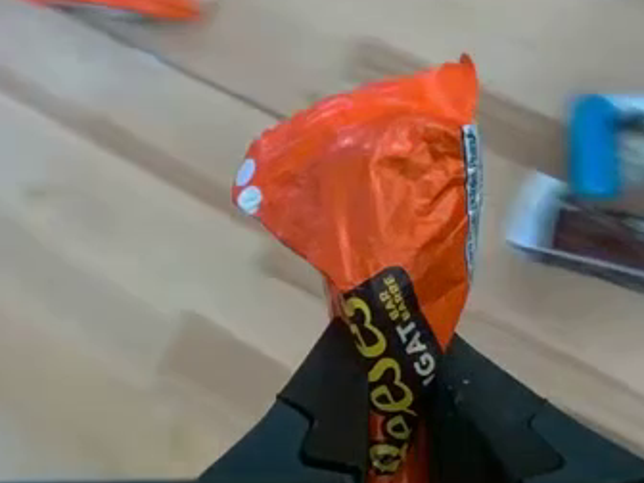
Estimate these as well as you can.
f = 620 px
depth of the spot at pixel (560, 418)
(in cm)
6.9 cm
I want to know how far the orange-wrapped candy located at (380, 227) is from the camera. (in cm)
8.6 cm
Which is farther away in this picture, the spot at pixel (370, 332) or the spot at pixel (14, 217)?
the spot at pixel (14, 217)
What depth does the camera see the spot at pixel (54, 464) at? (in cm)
29.2 cm
